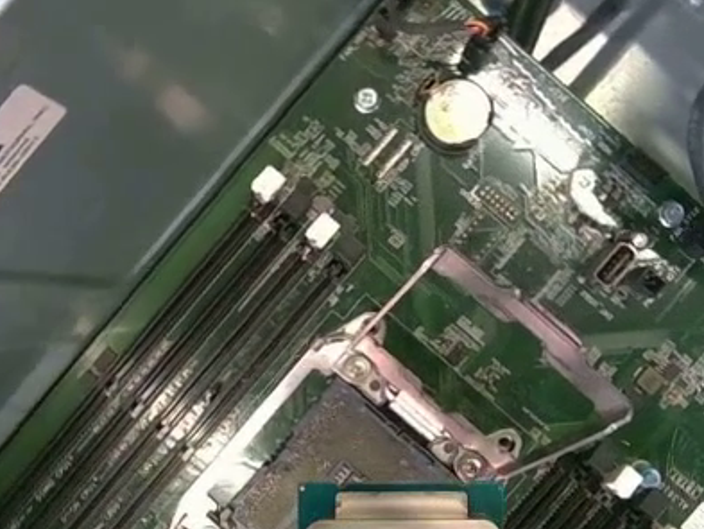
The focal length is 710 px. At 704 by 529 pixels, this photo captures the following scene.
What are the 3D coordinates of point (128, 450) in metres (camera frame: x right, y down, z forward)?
(-0.070, 0.058, 0.217)

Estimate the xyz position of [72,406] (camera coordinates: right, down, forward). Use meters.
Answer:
(-0.088, 0.045, 0.221)

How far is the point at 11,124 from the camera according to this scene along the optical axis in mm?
111

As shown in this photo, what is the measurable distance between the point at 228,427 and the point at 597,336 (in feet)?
0.391

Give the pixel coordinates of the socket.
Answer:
(330, 481)

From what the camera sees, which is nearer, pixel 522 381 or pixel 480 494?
pixel 480 494

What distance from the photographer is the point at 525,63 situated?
226 millimetres

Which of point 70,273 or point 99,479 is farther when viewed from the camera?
point 99,479

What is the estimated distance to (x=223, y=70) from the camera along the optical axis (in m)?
0.166

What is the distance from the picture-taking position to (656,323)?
0.725 ft

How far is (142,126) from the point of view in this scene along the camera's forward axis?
15.1 centimetres

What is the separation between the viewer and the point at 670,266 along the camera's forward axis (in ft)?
0.728

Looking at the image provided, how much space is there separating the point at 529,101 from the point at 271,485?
0.144 meters

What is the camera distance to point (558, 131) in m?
0.225

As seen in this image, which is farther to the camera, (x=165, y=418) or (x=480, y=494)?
(x=165, y=418)

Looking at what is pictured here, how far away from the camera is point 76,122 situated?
5.00 inches

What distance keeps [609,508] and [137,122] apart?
0.171 m

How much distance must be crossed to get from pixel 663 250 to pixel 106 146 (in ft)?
0.550
